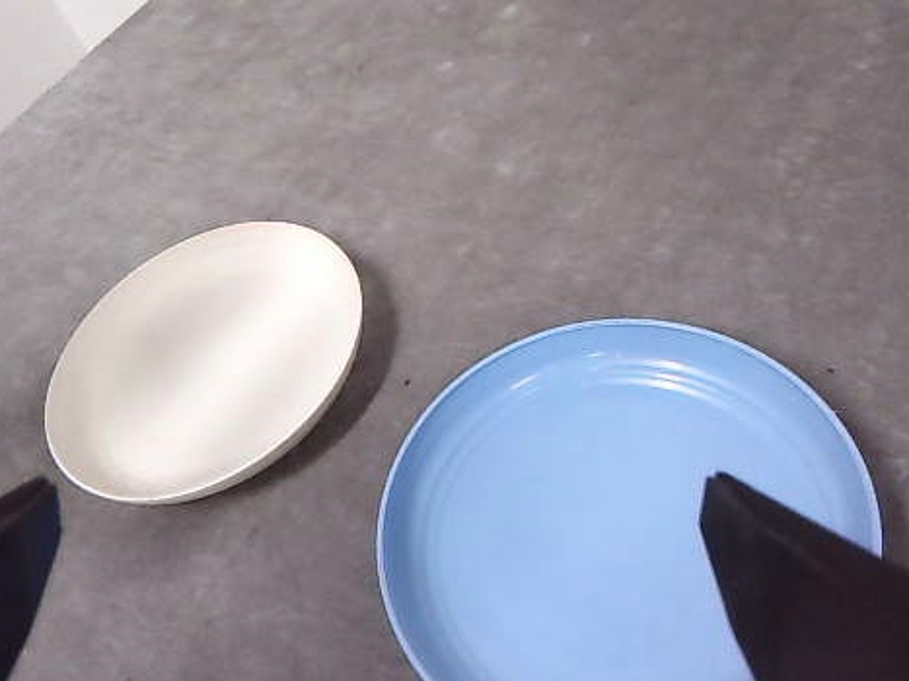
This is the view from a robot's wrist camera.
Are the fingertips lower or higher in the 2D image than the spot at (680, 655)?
higher
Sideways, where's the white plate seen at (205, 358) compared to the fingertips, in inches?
left by 4.2
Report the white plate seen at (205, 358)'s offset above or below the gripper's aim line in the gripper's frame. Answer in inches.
down by 6.3
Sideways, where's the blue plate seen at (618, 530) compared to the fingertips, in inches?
right by 4.0
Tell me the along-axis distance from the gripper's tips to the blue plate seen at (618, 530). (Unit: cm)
21.1
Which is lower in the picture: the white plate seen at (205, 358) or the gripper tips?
the gripper tips
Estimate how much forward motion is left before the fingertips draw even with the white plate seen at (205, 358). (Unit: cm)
38.3
